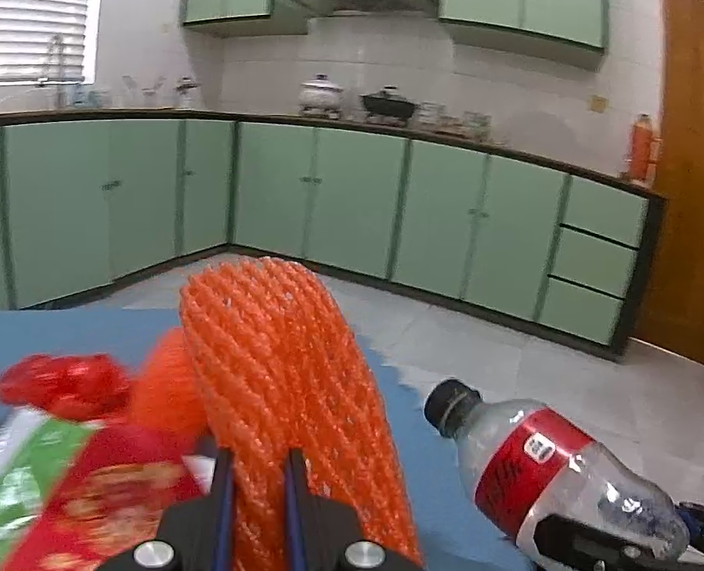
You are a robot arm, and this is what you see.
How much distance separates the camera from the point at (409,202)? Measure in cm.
223.2 cm
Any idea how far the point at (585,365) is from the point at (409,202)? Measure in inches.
42.4 in
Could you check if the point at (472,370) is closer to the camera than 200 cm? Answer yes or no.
yes
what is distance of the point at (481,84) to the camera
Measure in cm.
246.3 cm
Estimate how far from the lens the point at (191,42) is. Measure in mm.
2683 mm
